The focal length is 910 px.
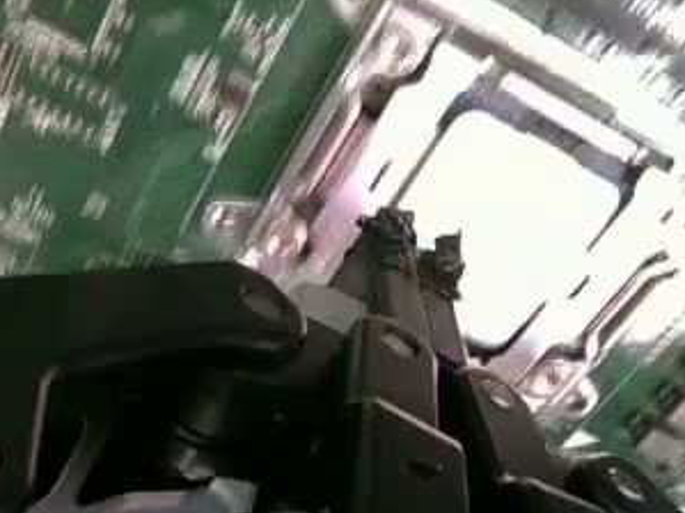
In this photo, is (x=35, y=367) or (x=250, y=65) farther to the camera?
(x=250, y=65)

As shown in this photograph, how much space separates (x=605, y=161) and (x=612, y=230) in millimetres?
15

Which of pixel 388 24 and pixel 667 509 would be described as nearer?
pixel 667 509

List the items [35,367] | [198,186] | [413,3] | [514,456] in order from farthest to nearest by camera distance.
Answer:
[198,186]
[413,3]
[514,456]
[35,367]

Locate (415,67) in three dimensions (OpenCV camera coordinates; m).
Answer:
(0.014, -0.035, 0.174)

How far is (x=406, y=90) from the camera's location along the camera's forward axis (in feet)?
0.574

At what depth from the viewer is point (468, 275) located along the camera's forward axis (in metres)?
0.192

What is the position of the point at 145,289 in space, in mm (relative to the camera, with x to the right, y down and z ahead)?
(-22, 4, 103)

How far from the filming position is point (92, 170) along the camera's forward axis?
7.60 inches

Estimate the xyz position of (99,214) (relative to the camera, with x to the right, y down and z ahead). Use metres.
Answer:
(-0.053, -0.009, 0.198)

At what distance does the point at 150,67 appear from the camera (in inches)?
7.18

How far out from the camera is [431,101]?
175 mm

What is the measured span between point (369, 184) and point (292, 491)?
0.094 meters

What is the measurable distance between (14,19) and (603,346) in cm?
14.1

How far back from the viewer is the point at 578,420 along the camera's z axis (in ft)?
0.718

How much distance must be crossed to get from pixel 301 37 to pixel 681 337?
108 millimetres

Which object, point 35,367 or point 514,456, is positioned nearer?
point 35,367

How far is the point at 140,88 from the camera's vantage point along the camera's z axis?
18.4 cm

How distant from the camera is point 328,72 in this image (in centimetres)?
18.1

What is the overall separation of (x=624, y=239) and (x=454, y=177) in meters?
0.038

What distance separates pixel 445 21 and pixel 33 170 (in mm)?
90

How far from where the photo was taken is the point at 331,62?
18.0 centimetres

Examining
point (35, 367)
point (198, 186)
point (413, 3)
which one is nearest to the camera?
point (35, 367)
